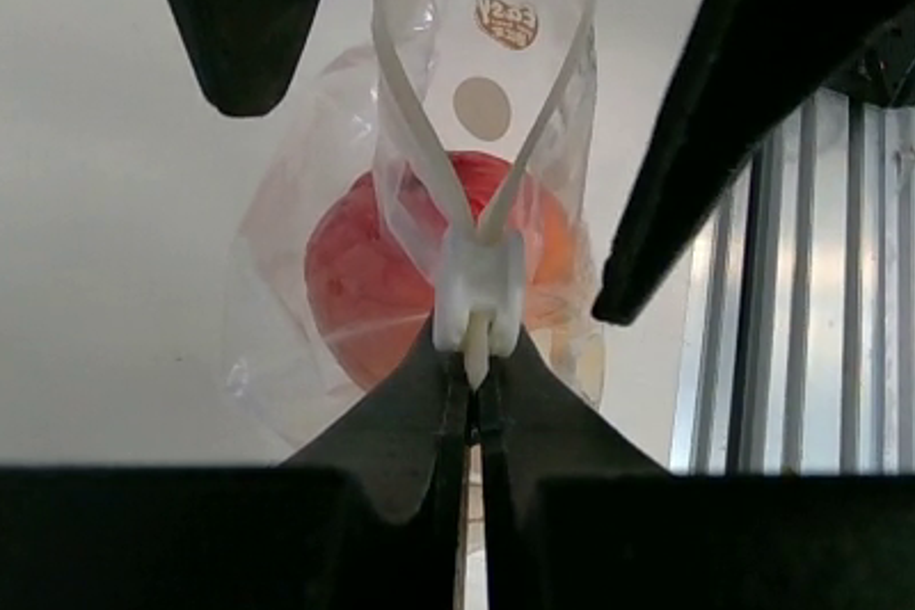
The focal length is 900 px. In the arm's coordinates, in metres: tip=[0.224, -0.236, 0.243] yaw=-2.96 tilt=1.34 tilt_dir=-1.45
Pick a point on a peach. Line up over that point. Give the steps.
Peach: pixel (371, 282)
Spot straight below the gripper: (481, 320)
Offset right in the picture ≈ -0.014 m
Offset up in the picture ≈ 0.022 m
Picture right, in the arm's axes = (cos(yaw), sin(yaw)) = (cos(-2.96), sin(-2.96)) = (-0.984, -0.181)
Picture up, in the arm's axes = (-sin(yaw), cos(yaw)) = (0.181, -0.984)
Move = offset right * picture right + offset up * picture up = -0.014 * (-0.984, -0.181) + 0.022 * (0.181, -0.984) = (0.018, -0.019) m
Target = tip + move = (0.224, -0.236) + (0.018, -0.019) = (0.242, -0.255) m
Distance to move = sqrt(0.018^2 + (-0.019)^2) = 0.026 m
Lined up before the move (within 0.02 m)? 0.026 >= 0.02, so no
